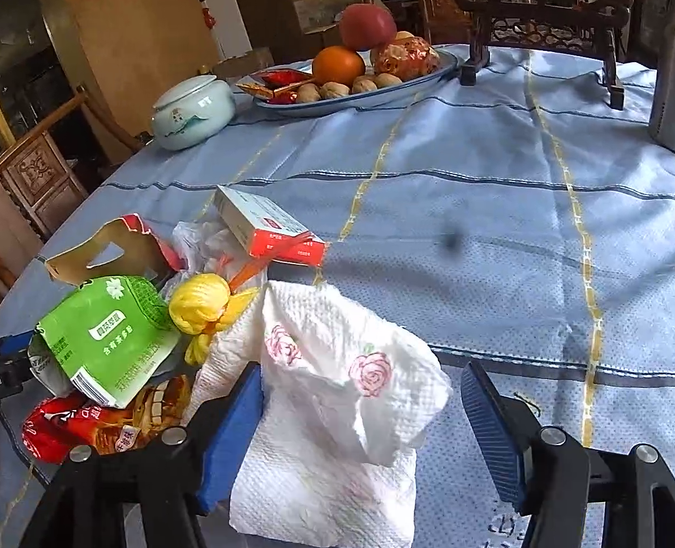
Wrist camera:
- sensor-to-spot at pixel (532, 232) distance (inches): 7.4
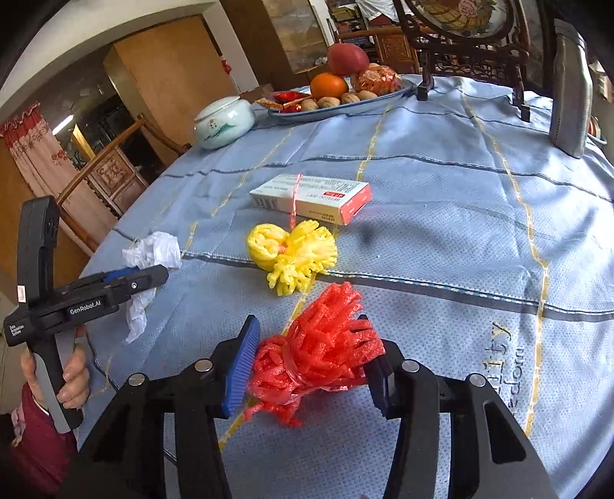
- sensor-to-spot at pixel (192, 289) distance (inches): 7.4
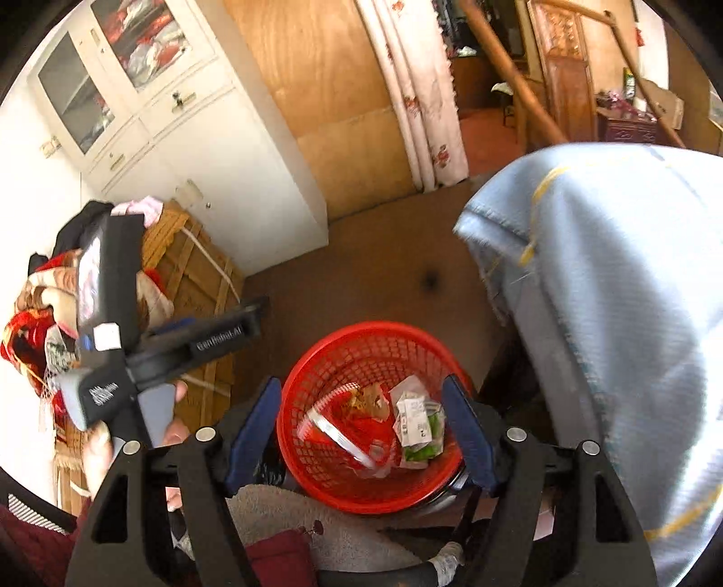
- sensor-to-spot at pixel (292, 289) distance (inches): 48.1
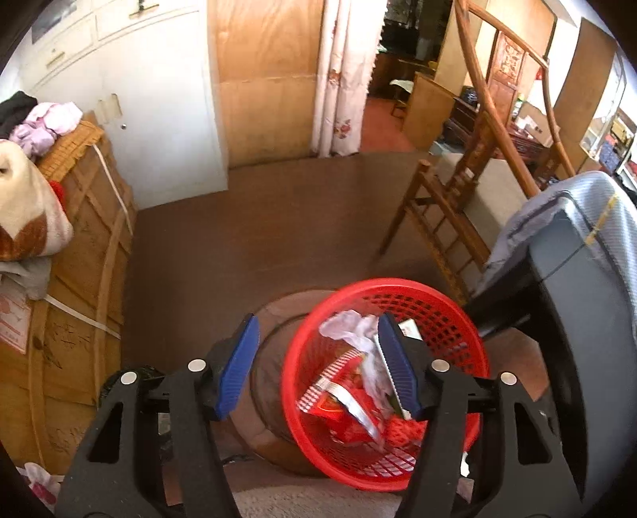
- sensor-to-spot at pixel (218, 292) distance (inches): 32.1
